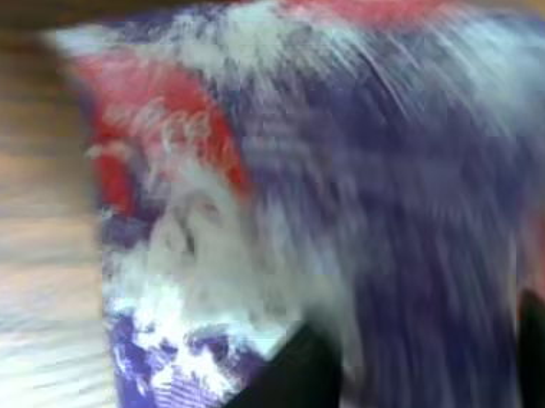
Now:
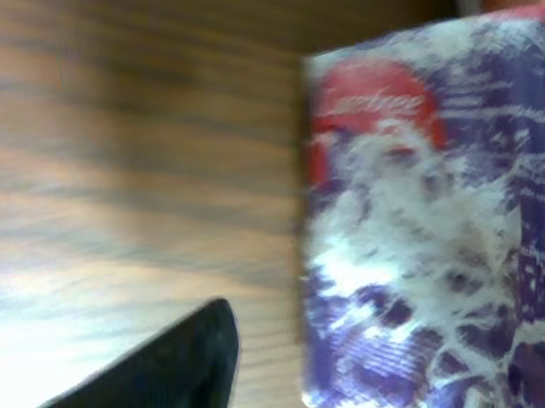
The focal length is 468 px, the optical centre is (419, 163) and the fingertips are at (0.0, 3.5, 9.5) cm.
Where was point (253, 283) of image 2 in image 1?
[36, 330]
